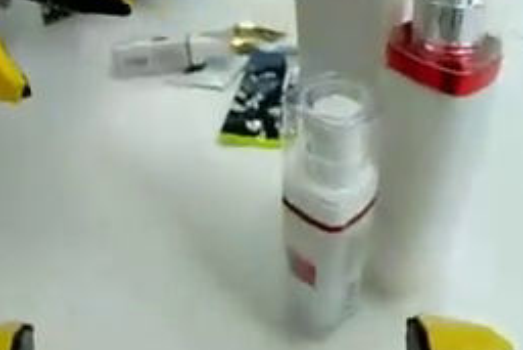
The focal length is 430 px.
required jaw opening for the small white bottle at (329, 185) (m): 0.031
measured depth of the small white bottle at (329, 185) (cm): 13.6
